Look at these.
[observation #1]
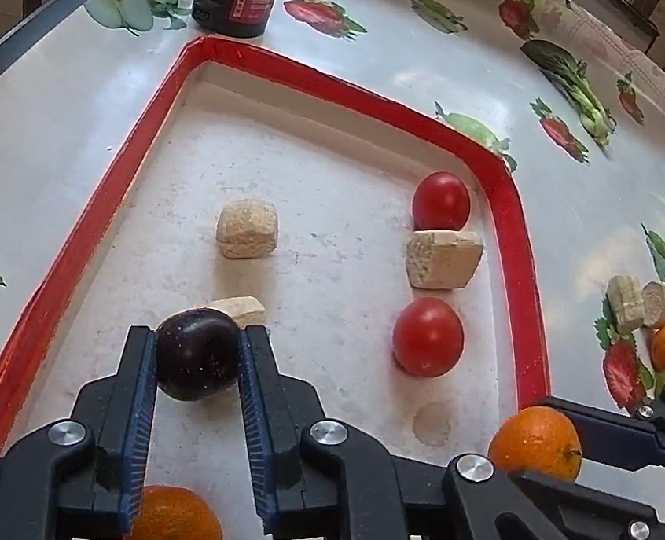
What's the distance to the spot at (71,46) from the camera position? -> 21.3 centimeters
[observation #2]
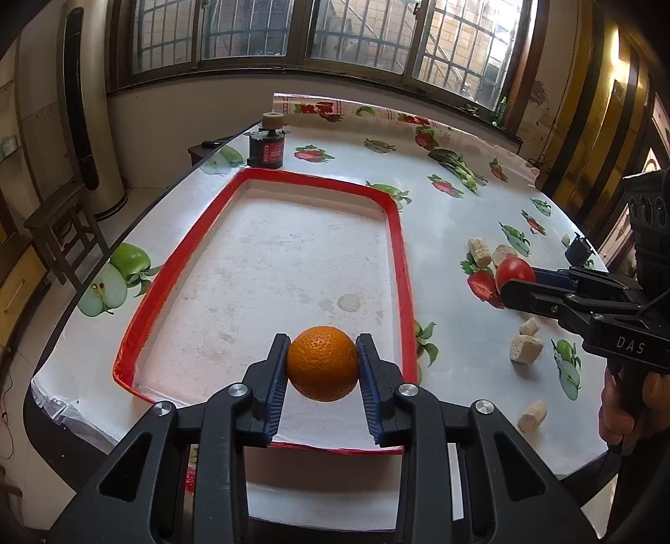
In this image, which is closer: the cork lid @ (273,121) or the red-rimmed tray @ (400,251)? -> The red-rimmed tray
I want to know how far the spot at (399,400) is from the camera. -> 7.7 centimeters
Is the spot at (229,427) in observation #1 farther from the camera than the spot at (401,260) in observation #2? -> No
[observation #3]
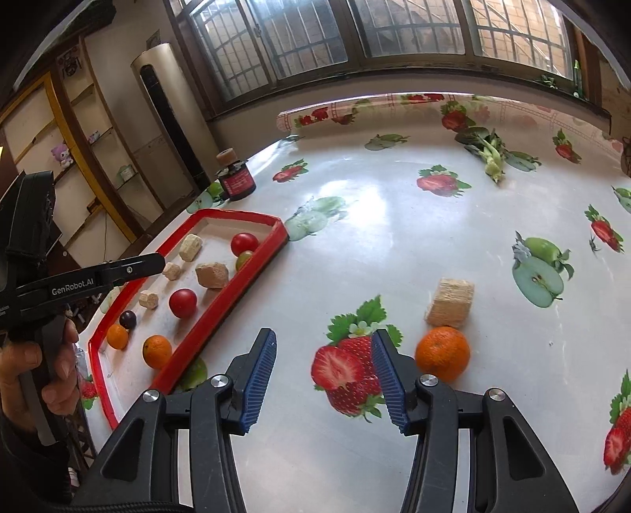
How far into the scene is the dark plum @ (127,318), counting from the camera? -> 25.1 centimeters
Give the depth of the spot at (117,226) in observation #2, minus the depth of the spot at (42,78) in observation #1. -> 113.6 centimeters
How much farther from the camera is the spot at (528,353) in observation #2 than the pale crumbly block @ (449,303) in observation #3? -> 4.5 centimeters
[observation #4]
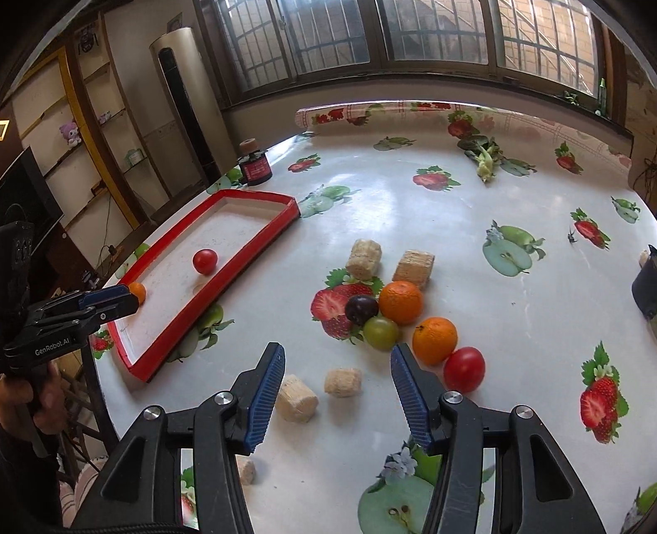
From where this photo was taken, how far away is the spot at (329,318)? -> 22.8 centimeters
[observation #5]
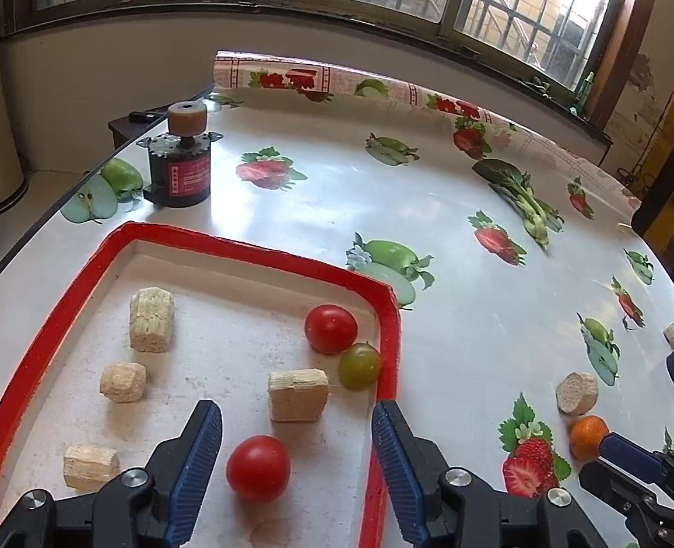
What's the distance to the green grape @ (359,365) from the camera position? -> 20.8 centimeters
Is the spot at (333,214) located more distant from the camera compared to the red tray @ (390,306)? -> Yes
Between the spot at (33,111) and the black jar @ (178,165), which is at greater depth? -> The spot at (33,111)
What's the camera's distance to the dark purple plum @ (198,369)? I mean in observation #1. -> 11.7 centimeters
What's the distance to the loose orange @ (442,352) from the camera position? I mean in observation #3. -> 12.5 centimeters
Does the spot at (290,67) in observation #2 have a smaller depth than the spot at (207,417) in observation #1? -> No
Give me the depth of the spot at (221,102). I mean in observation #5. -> 47.9 centimeters
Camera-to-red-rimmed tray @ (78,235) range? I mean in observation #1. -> 14.7 centimeters
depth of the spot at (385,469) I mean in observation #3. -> 11.0 centimeters
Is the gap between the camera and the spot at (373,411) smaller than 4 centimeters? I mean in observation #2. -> No
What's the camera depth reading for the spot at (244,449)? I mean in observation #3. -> 13.8 centimeters
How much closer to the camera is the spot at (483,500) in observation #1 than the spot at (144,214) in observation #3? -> 158.6 centimeters
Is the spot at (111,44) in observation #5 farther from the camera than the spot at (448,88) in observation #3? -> Yes
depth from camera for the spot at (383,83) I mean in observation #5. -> 45.9 centimeters
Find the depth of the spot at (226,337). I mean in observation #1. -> 12.2 centimeters
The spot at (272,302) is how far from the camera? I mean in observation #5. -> 24.8 centimeters
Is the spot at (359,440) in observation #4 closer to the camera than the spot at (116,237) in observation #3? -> Yes
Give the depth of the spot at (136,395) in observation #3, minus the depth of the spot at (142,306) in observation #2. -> 2.5 centimeters
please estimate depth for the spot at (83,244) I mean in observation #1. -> 15.3 centimeters
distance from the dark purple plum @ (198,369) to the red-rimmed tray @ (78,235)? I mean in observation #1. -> 7.0 centimeters
